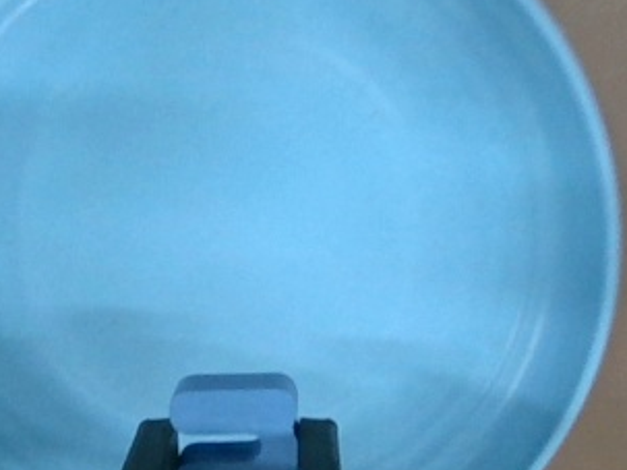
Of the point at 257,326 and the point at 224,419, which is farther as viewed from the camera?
the point at 257,326

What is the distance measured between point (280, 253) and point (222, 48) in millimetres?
56

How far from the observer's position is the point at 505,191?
206mm

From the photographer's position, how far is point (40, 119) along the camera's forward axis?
0.681 ft

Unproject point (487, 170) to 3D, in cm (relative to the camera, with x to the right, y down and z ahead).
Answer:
(4.4, -1.7, 20.6)

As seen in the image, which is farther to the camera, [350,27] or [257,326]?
[257,326]

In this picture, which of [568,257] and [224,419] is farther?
[568,257]

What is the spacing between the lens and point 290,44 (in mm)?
200

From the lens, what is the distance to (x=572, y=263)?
204 mm

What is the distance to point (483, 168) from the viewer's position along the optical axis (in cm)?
20.6

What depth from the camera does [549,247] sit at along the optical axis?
0.677ft

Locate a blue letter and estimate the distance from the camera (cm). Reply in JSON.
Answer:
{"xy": [234, 466], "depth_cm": 14.9}

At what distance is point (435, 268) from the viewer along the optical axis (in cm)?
21.5

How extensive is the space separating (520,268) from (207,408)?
0.098 meters

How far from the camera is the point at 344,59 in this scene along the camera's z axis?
0.658 ft

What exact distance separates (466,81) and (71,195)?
0.108 meters

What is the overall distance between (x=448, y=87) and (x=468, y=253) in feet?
0.145

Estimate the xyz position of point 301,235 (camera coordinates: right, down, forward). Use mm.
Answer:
(-3, 0, 215)
